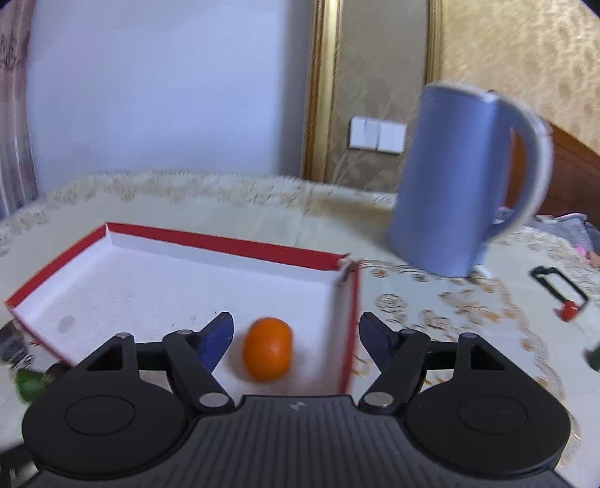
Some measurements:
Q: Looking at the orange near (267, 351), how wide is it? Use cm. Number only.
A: 3.4
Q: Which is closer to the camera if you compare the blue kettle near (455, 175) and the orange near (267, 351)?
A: orange
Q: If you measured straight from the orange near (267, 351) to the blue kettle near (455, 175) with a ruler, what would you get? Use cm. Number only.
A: 26.4
